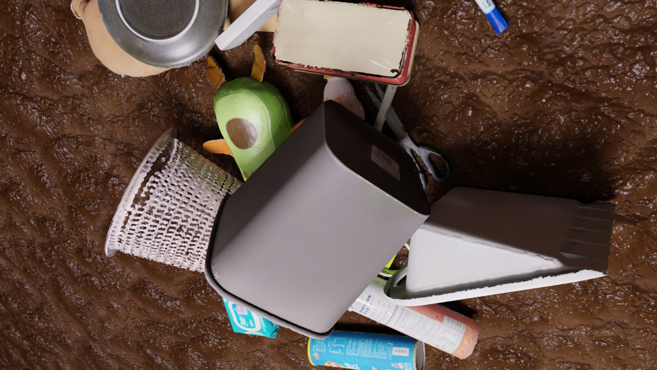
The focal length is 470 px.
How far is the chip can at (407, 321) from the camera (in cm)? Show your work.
Opposite edges: (361, 293), (476, 343)
Real size parallel to the image plane ≈ 20.6 cm
Apparent size = √((476 − 361)² + (343 − 293)²) = 125 px
Distance from the camera = focal length × real size / apparent size = 470 × 20.6 / 125 = 77.5 cm
